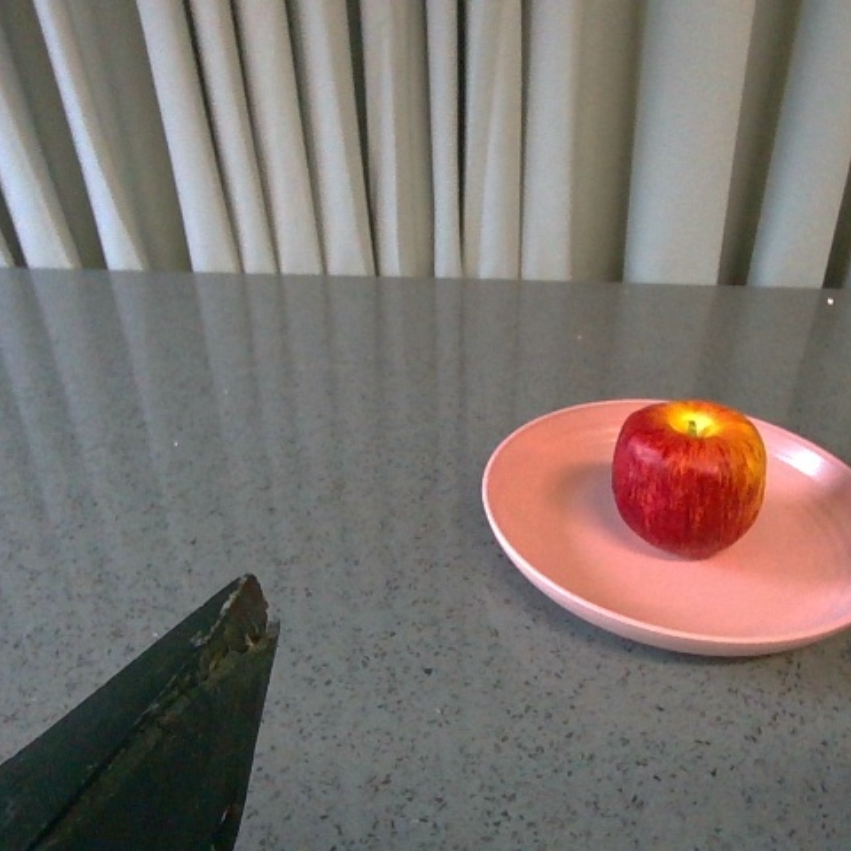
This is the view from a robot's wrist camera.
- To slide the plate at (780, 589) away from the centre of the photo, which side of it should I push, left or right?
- Left.
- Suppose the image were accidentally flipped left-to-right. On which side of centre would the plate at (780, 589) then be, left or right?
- Left.
